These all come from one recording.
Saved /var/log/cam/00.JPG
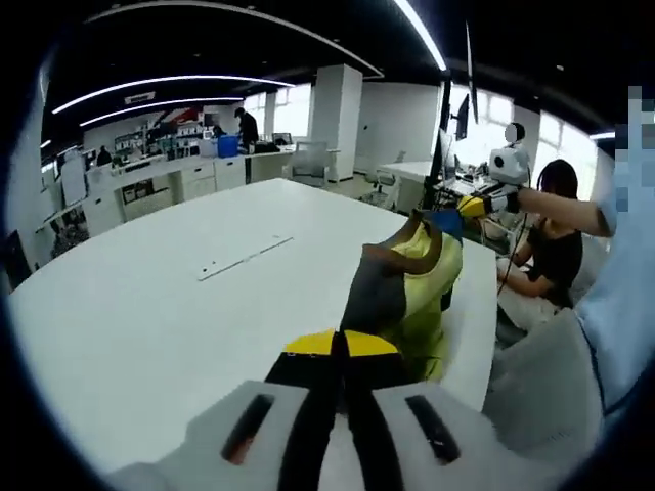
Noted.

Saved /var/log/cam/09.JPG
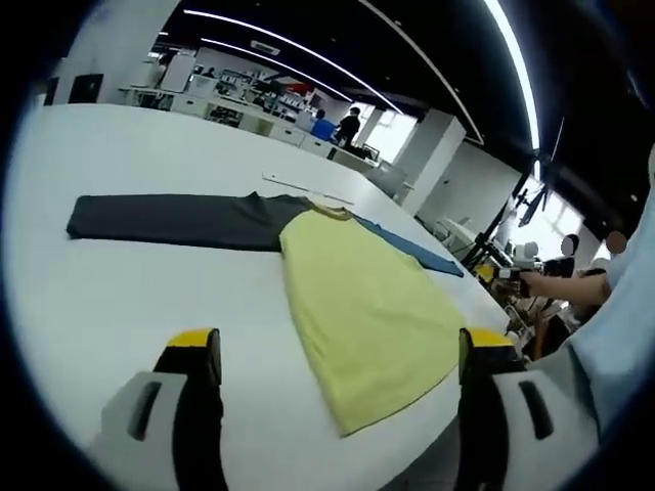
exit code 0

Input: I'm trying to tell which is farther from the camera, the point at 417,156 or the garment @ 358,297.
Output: That would be the point at 417,156.
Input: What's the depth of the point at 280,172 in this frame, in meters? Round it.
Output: Roughly 0.6 meters.
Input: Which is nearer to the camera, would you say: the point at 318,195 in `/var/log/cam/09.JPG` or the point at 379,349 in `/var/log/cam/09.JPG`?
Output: The point at 379,349 in `/var/log/cam/09.JPG`.
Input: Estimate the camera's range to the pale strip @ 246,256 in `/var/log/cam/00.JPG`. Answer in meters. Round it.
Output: The camera is 0.5 meters from the pale strip @ 246,256 in `/var/log/cam/00.JPG`.
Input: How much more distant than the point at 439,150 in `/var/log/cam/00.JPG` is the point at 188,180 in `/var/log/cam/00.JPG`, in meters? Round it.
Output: Looks like 0.9 meters.
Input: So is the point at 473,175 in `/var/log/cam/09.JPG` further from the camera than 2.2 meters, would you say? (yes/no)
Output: yes
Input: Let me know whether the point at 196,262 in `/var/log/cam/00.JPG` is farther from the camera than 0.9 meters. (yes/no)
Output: no
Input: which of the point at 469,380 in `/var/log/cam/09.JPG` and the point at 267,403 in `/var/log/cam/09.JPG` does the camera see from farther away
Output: The more distant is the point at 267,403 in `/var/log/cam/09.JPG`.
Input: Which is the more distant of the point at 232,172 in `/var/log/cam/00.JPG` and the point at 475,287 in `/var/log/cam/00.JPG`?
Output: The point at 232,172 in `/var/log/cam/00.JPG` is farther.
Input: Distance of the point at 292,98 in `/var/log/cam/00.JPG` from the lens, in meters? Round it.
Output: Looks like 5.1 meters.
